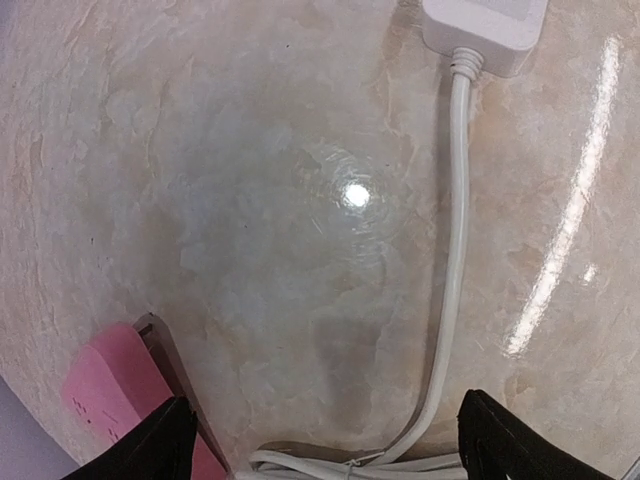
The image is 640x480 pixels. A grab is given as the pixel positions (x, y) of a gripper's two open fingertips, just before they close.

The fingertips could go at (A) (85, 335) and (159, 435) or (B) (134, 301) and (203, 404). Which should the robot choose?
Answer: A

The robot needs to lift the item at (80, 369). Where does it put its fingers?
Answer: [[87, 336], [154, 435]]

